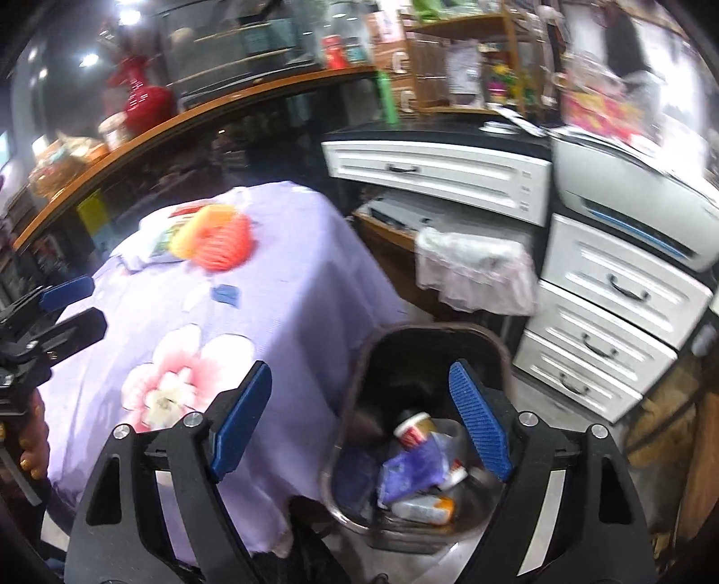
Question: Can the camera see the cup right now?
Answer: yes

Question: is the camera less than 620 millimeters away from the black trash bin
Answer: yes

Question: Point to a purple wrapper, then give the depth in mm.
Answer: (414, 467), 402 millimeters

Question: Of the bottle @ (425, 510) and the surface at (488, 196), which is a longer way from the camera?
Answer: the surface at (488, 196)

